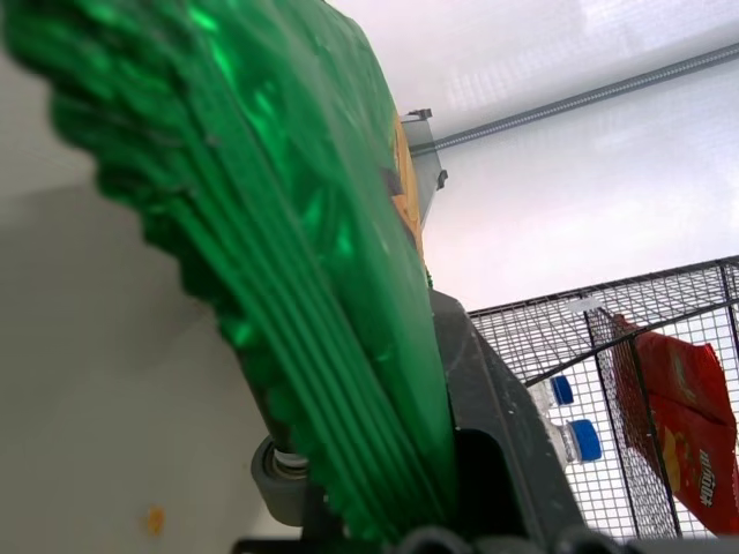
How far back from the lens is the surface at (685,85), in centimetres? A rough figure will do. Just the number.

73

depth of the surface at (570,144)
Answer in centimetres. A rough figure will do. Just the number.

78

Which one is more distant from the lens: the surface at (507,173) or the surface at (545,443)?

surface at (507,173)

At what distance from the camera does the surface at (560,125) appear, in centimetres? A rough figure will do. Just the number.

78

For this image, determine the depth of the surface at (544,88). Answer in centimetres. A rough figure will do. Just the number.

76

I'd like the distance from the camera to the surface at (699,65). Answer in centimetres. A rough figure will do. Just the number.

72

